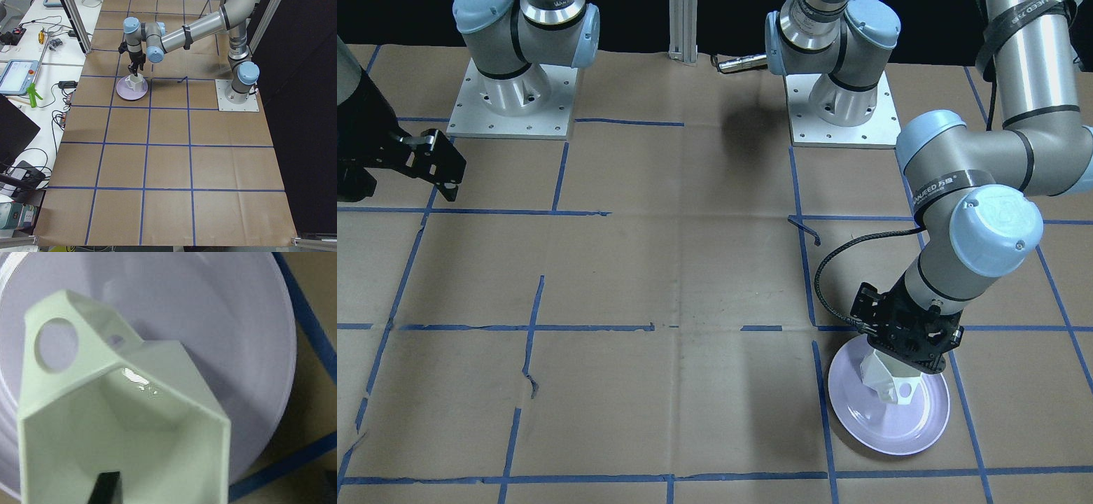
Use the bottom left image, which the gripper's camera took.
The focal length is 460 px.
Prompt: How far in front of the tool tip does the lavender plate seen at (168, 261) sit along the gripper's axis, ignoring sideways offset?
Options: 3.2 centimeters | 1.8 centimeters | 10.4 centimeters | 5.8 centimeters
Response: 10.4 centimeters

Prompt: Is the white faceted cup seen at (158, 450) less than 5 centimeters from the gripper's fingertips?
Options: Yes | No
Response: No

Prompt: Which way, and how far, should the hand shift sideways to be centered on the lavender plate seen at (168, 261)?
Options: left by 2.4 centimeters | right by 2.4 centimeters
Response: left by 2.4 centimeters

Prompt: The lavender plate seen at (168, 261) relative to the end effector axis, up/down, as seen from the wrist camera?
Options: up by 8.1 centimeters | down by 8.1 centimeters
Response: up by 8.1 centimeters

